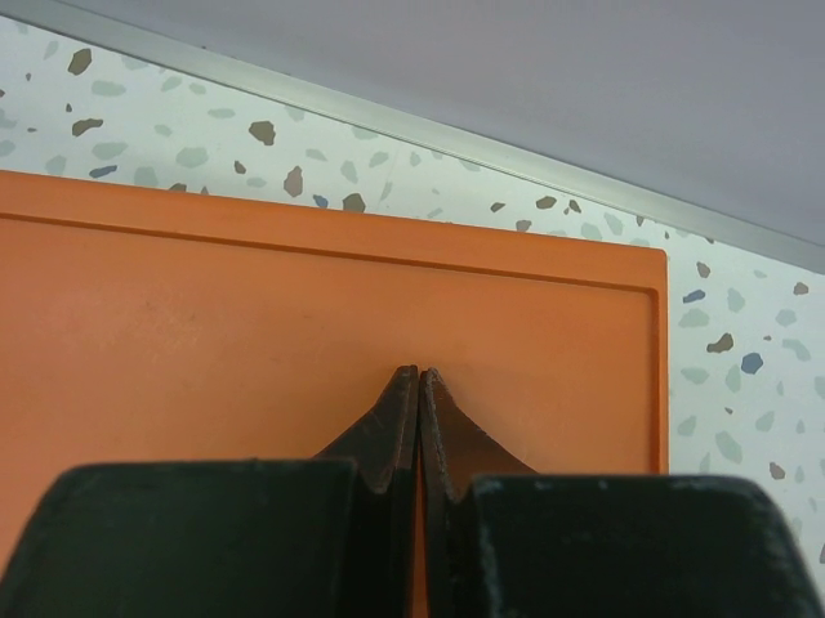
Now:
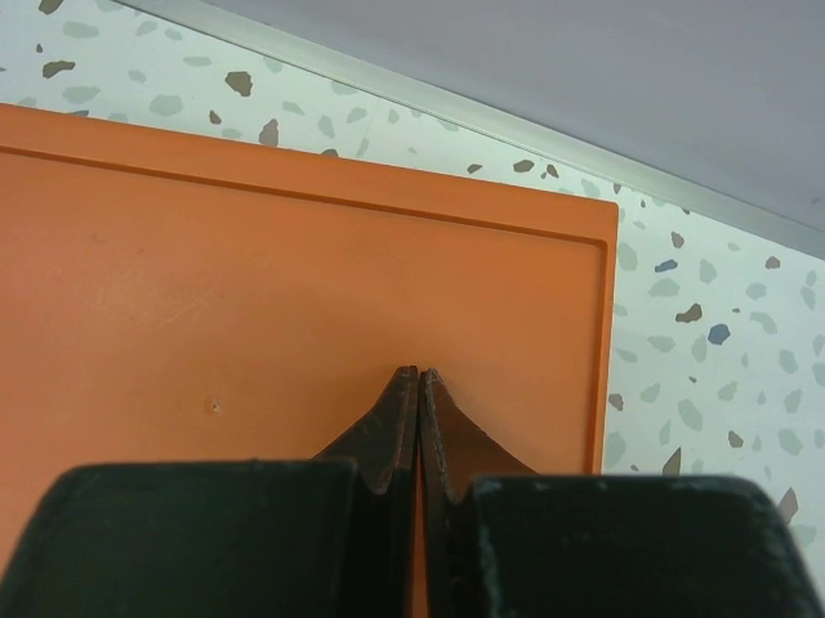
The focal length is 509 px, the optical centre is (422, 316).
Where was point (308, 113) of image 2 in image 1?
[331, 159]
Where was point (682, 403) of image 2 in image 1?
[720, 435]
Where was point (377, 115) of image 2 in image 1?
[398, 158]
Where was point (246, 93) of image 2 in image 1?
[270, 142]
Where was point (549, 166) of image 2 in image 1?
[572, 202]
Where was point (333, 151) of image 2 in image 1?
[356, 196]
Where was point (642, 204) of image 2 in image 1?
[666, 235]
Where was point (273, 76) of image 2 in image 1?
[296, 124]
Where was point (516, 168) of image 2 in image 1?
[538, 204]
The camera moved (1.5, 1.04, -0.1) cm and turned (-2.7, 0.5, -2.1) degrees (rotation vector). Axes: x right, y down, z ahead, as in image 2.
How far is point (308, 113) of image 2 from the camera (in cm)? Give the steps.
Same point in image 1: (331, 159)
Lens distortion: small
Corrected for the turn = (331, 159) rotated by (2.7, -0.5, 2.1) degrees = (331, 129)
Disparity in x = 331 − 308 = 23 px
Pixels from centre = 331 − 422 = -91 px
Depth = (focal length × move right − pixels from centre × move ahead) / disparity = (509 × 1.5 − (-91) × (-0.1)) / 23 = (763.5 − 9.1) / 23 = 754.4 / 23 = 32.8 cm
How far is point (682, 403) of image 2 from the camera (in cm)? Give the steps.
Same point in image 1: (720, 435)
Lens distortion: small
Corrected for the turn = (720, 435) rotated by (2.7, -0.5, 2.1) degrees = (707, 420)
Disparity in x = 707 − 682 = 25 px
Pixels from centre = 707 − 422 = 285 px
Depth = (focal length × move right − pixels from centre × move ahead) / disparity = (509 × 1.5 − 285 × (-0.1)) / 25 = (763.5 − (-28.5)) / 25 = 792 / 25 = 31.7 cm
